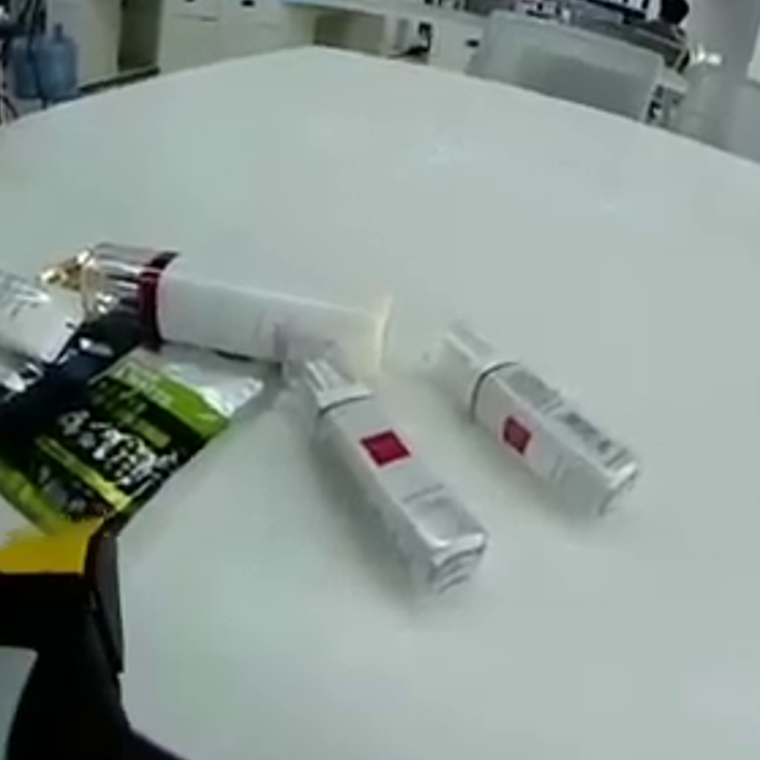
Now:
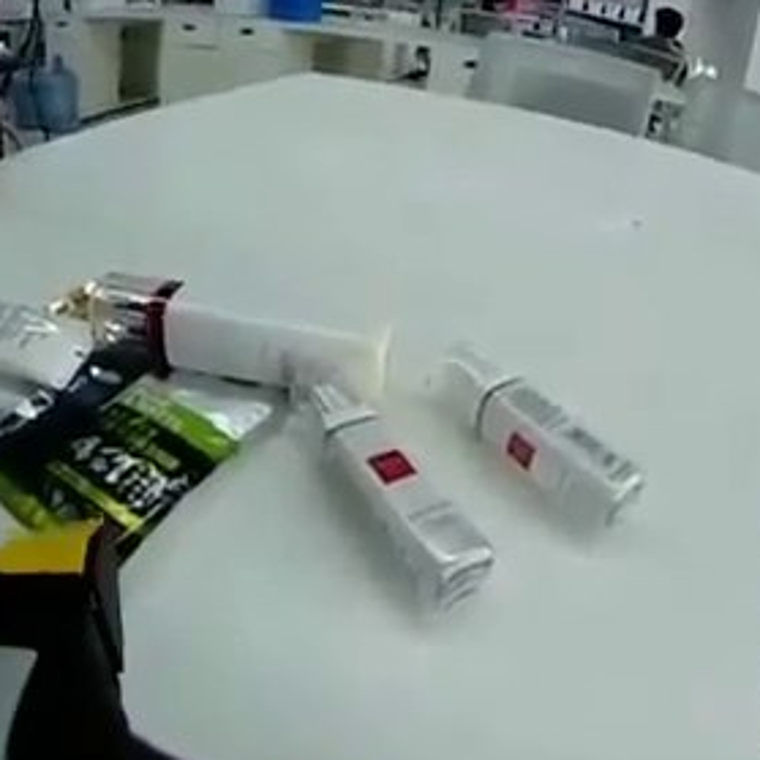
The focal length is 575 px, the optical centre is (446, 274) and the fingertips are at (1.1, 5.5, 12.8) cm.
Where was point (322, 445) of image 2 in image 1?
[314, 423]
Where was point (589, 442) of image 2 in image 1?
[585, 428]
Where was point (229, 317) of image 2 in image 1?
[224, 289]
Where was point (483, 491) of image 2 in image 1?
[478, 472]
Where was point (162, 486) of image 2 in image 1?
[150, 463]
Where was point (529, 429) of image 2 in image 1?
[525, 413]
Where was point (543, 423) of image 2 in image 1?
[539, 407]
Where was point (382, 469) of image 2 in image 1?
[376, 451]
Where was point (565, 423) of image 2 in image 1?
[561, 407]
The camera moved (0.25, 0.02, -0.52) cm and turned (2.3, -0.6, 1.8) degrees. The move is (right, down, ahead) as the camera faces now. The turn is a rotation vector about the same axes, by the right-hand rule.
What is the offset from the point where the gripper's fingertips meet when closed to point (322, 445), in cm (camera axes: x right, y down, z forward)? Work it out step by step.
In image 1: (314, 423)
Lens distortion: small
Without the rotation = (314, 423) rotated by (-2.3, 0.6, -1.8) degrees = (324, 452)
Shift in y = 452 - 445 = 7 px, too small to triangulate
Depth by eye: about 23.6 cm
Right of the camera: about -5.3 cm
Down from the camera: about 7.4 cm
From the fingertips = (right, down, depth) - fingertips = (-5.3, 7.4, 23.6) - (1.1, 5.5, 12.8) = (-6.4, 1.9, 10.8) cm
Between the fingers? no
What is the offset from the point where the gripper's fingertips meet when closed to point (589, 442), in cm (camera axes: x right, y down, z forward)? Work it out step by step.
In image 1: (585, 428)
Lens distortion: small
Without the rotation = (585, 428) rotated by (-2.3, 0.6, -1.8) degrees = (598, 449)
Shift in x = 598 - 589 = 9 px, too small to triangulate
Depth by eye: about 24.0 cm
Right of the camera: about 6.3 cm
Down from the camera: about 7.4 cm
From the fingertips = (right, down, depth) - fingertips = (6.3, 7.4, 24.0) - (1.1, 5.5, 12.8) = (5.2, 1.9, 11.2) cm
Between the fingers? no
